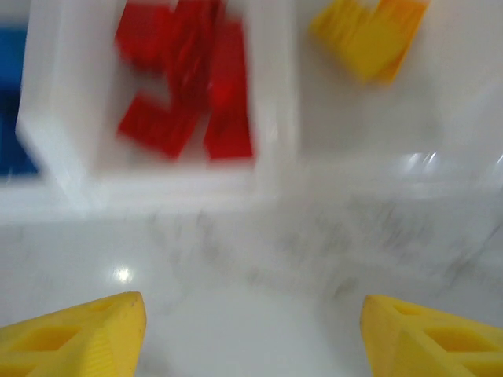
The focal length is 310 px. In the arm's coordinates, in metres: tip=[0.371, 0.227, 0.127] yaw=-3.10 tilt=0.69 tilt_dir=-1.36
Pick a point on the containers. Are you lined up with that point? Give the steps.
Containers: pixel (272, 79)
Going straight down, the gripper lands at: (278, 289)
Error right in the image ≈ 0.005 m
Error up in the image ≈ 0.097 m
Image right, in the arm's axes = (cos(yaw), sin(yaw)) = (cos(-3.10), sin(-3.10)) = (-0.999, -0.042)
Image up, in the arm's axes = (-sin(yaw), cos(yaw)) = (0.042, -0.999)
Move = error right × image right + error up × image up = 0.005 × (-0.999, -0.042) + 0.097 × (0.042, -0.999) = (-0.001, -0.097) m
Goal = tip + move = (0.371, 0.227) + (-0.001, -0.097) = (0.370, 0.130) m
Distance to move = √((-0.001)² + (-0.097)²) = 0.097 m
Lined up (within 0.02 m)? 0.097 ≥ 0.02, so no
